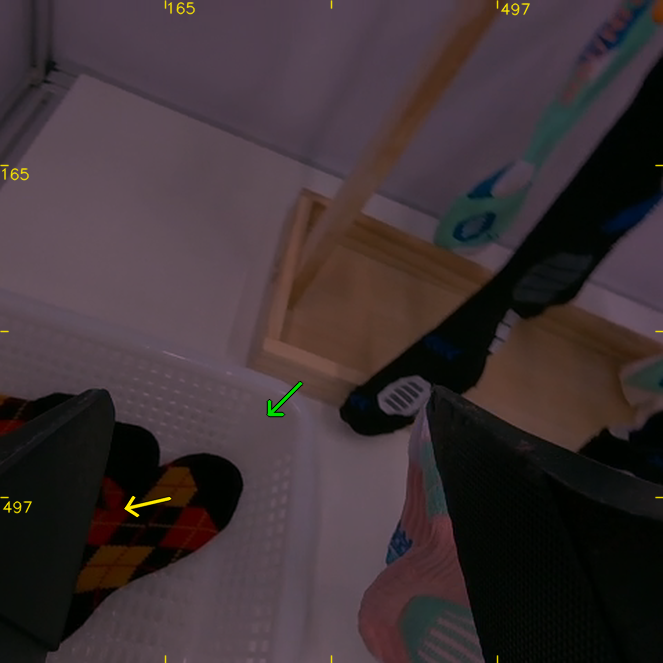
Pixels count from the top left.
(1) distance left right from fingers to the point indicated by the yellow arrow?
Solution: Left by 10.6 centimetres.
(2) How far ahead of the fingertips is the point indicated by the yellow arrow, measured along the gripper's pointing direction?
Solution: Around 8.1 centimetres.
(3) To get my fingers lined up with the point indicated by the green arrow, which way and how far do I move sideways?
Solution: Right by 0.3 centimetres.
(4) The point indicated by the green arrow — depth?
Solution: Around 42.2 centimetres.
